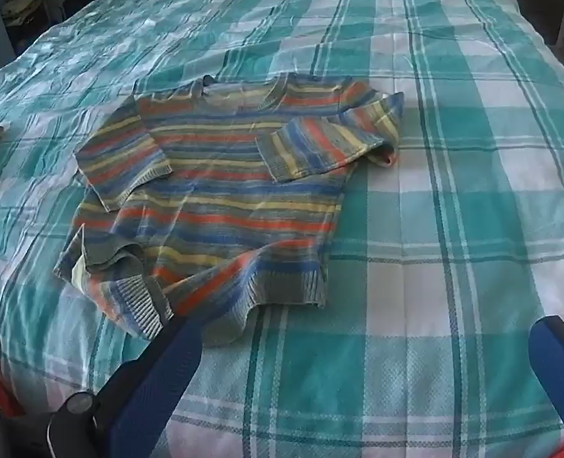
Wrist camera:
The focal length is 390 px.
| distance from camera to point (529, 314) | 294 mm |
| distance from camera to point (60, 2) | 1746 mm |
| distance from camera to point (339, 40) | 668 mm |
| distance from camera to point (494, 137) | 439 mm |
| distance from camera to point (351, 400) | 289 mm |
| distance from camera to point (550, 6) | 1146 mm |
